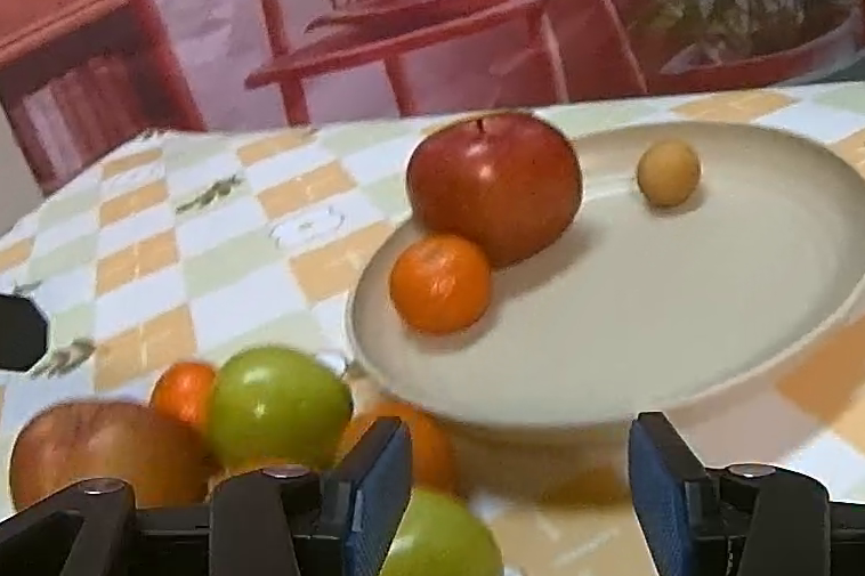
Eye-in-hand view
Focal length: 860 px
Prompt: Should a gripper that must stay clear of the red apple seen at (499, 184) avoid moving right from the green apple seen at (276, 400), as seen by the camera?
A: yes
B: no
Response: A: yes

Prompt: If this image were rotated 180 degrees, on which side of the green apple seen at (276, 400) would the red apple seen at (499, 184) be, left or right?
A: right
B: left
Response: B: left

